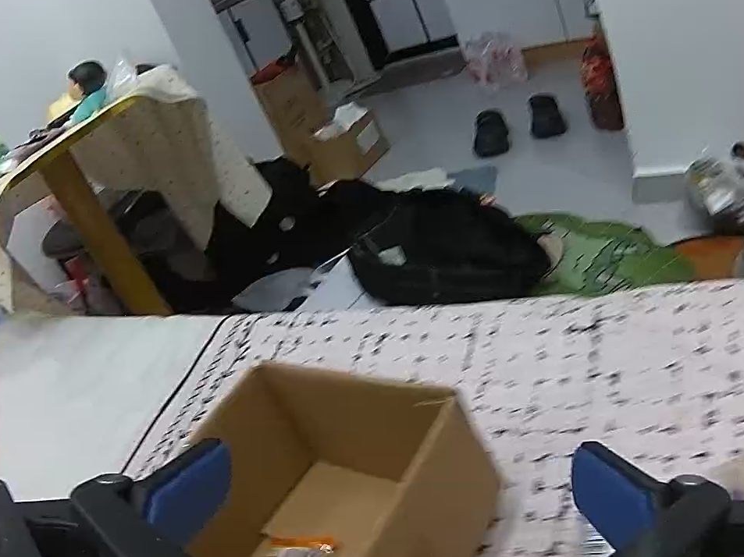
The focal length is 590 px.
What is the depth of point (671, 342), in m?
0.368
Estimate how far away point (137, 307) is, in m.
1.105
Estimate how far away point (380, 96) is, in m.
2.749
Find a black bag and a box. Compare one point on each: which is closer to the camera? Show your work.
Black bag: at (442, 247), depth: about 113.4 cm
Box: at (385, 469), depth: about 37.1 cm
Comparison: 37.1 < 113.4
Answer: box
